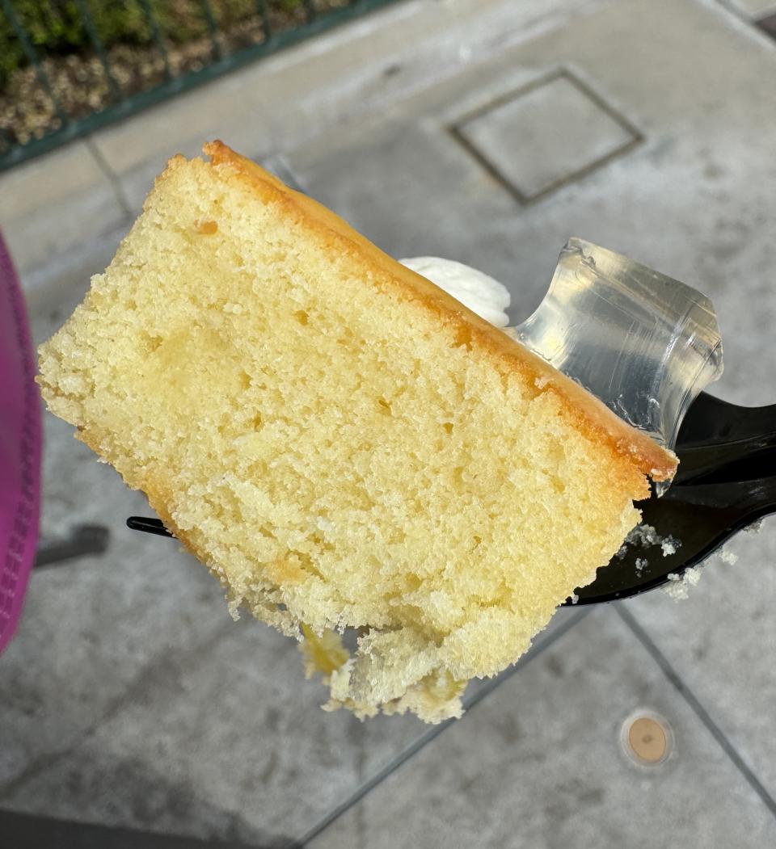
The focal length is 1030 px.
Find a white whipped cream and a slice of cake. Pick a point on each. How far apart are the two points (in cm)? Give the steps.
White whipped cream: at (466, 286), depth ~ 12.8 cm
Slice of cake: at (341, 439), depth ~ 10.8 cm
Gap in the image plane ~ 2.4 cm
Depth gap = 12.8 - 10.8 = 2.0 cm
Total distance = sqrt(gap in the image plane**2 + depth gap**2) = sqrt(2.4**2 + 2.0**2) = 3.1 cm
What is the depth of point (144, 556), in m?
0.188
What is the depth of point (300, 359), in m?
0.109
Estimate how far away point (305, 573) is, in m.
0.106
